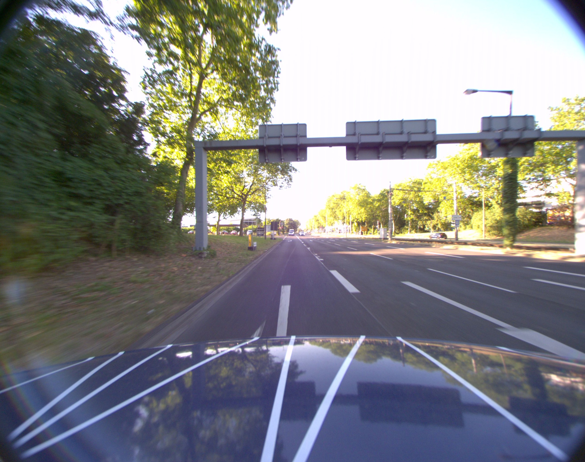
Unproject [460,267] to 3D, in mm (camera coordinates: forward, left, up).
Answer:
(8091, -6552, -1334)

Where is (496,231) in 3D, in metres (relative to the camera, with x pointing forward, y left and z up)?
(37.56, -37.03, 0.35)

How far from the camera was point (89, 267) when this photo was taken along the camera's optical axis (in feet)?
18.5

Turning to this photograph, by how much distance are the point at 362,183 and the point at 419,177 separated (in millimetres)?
17947

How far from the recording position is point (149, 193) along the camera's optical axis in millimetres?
7505

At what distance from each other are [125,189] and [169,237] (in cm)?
211

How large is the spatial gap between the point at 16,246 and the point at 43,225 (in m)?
0.69

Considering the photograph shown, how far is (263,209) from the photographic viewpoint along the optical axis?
35782 mm

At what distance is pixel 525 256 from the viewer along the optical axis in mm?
10503

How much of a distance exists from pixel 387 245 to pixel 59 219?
20.2 meters

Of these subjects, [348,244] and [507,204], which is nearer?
[507,204]

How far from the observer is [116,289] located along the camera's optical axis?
5085 millimetres

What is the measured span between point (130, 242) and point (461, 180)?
56511mm

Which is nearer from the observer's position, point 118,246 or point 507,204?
point 118,246

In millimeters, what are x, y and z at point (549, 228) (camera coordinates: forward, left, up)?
(31919, -39716, 684)

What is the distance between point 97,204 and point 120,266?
2001 mm

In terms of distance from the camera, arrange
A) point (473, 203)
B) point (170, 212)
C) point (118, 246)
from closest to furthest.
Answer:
point (118, 246)
point (170, 212)
point (473, 203)

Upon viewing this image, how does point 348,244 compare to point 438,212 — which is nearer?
point 348,244

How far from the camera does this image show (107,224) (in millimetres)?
5678

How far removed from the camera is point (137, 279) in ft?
19.3

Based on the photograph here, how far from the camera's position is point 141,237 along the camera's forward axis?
25.2ft

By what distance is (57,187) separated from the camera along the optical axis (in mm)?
6151

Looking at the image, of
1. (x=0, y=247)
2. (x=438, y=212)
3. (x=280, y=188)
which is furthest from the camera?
(x=438, y=212)
